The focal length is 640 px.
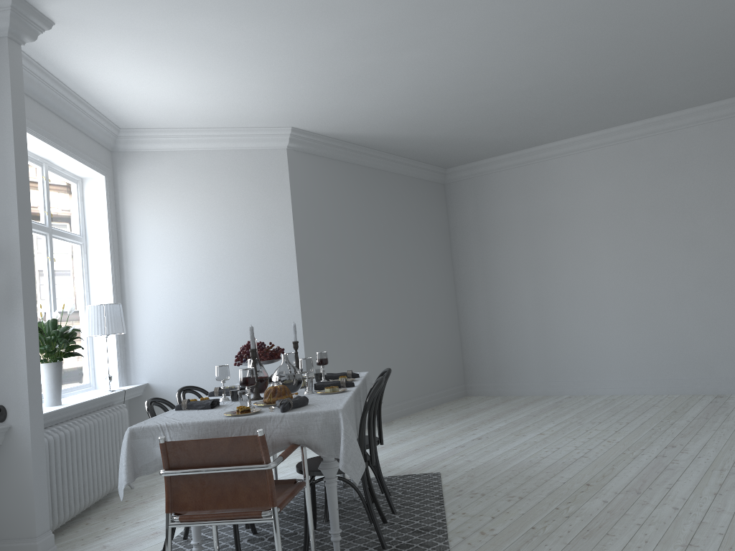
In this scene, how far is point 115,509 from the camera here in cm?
482

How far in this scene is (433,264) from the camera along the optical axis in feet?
29.6

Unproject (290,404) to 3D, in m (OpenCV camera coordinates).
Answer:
(-0.38, 0.63, 3.11)

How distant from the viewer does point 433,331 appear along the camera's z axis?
347 inches

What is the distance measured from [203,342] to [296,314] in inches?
38.9

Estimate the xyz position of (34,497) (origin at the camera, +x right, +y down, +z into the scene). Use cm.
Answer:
(-192, 128, 367)

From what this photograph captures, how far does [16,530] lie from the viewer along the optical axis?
12.0ft

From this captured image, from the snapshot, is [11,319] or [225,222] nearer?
[11,319]

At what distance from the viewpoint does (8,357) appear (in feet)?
12.3

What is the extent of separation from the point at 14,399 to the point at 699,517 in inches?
155

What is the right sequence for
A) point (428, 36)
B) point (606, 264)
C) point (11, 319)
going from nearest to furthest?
point (11, 319), point (428, 36), point (606, 264)

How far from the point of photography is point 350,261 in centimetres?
750

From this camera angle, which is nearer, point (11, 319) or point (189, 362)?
point (11, 319)

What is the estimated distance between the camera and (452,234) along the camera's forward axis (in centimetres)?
948

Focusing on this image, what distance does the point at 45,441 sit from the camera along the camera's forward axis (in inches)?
161

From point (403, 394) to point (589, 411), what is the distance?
88.2 inches

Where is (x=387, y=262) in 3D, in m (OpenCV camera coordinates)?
(0.25, -0.17, 8.10)

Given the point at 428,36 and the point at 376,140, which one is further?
the point at 376,140

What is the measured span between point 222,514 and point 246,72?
3.69 meters

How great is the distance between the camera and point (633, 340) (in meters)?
7.95

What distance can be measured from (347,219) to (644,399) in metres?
4.11

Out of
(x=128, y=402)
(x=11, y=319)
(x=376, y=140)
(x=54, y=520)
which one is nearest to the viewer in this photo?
(x=11, y=319)

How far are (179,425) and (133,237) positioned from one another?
3769 mm
